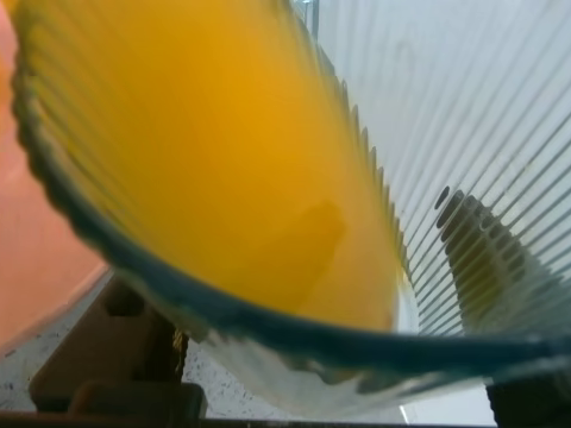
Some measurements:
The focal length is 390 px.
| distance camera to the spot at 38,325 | 0.08 m. |
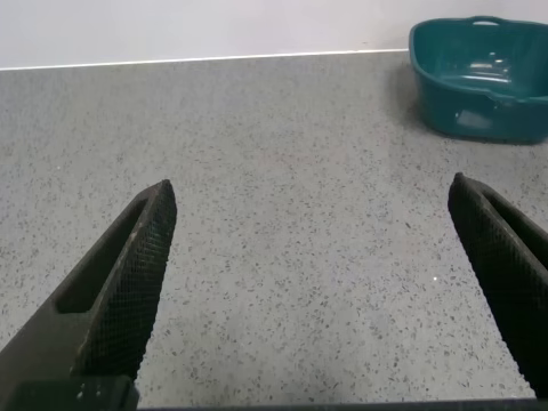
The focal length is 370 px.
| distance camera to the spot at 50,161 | 0.45 m. |
